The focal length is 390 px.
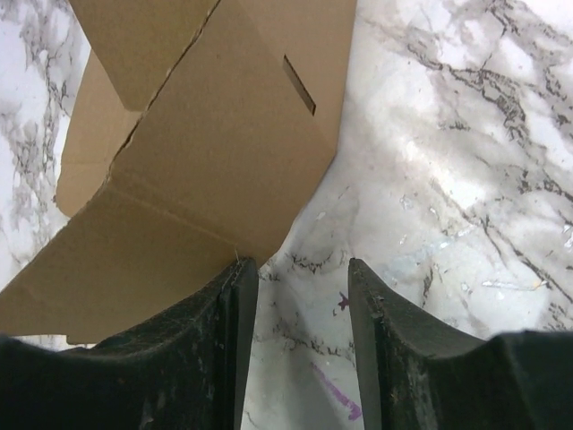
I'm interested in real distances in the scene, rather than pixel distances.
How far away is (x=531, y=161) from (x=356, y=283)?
80 millimetres

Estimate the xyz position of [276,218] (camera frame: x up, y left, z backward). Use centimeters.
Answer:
(-0.1, 0.4, -15.7)

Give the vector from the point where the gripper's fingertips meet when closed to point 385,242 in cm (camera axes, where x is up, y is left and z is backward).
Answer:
(0.9, -3.4, -0.3)

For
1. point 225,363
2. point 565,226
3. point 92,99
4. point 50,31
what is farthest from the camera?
point 50,31

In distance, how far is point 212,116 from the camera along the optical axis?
0.11 metres

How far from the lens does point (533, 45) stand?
0.15 meters

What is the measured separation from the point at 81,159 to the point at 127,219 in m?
0.16

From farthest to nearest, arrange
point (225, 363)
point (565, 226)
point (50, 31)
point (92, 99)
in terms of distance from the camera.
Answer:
point (50, 31) → point (92, 99) → point (565, 226) → point (225, 363)

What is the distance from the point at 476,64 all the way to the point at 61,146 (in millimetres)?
257

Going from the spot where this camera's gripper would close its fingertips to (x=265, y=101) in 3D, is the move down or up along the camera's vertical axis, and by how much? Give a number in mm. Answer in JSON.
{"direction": "up", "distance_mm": 56}

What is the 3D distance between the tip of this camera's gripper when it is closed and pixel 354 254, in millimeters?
24

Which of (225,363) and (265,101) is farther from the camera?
(265,101)

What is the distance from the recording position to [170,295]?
135 millimetres

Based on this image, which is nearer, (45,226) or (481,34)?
(481,34)

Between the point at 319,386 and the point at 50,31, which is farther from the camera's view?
the point at 50,31

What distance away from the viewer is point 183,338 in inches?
3.01

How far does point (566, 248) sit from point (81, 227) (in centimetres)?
14.9

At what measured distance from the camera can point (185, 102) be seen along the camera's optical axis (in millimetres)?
104

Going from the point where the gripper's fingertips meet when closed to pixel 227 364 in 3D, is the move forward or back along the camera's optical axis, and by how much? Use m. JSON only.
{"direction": "back", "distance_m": 0.044}

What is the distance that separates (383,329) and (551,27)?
0.15m

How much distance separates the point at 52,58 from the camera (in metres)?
0.31

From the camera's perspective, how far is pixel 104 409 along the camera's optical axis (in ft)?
0.17

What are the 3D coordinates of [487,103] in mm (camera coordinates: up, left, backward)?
(45, -80, -149)

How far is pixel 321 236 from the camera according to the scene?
0.544 feet

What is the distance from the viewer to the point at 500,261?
132 mm

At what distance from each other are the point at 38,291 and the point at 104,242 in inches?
0.90

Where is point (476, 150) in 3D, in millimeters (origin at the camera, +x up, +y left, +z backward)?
(25, -74, -146)
